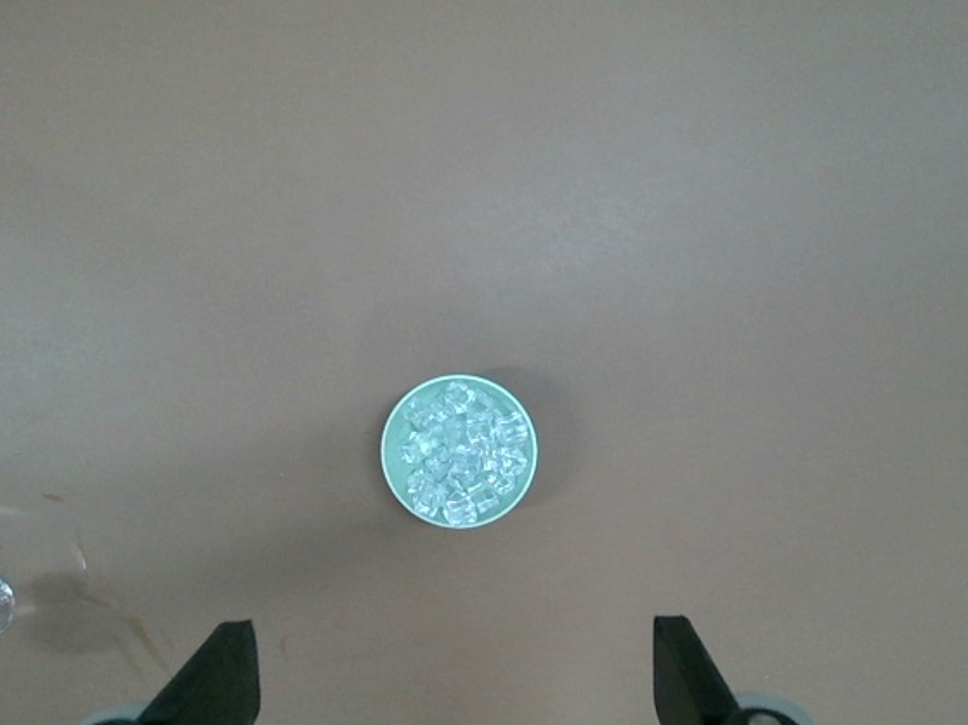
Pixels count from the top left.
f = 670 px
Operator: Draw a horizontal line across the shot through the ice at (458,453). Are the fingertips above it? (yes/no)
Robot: No.
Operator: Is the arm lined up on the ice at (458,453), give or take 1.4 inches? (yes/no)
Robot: no
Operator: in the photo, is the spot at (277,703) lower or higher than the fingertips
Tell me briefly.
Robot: The spot at (277,703) is lower in the photo.
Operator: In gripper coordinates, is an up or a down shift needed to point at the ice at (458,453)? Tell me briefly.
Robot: The gripper should go down.
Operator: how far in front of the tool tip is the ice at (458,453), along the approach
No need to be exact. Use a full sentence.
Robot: To be level with the ice at (458,453), the gripper must still advance 17 inches.
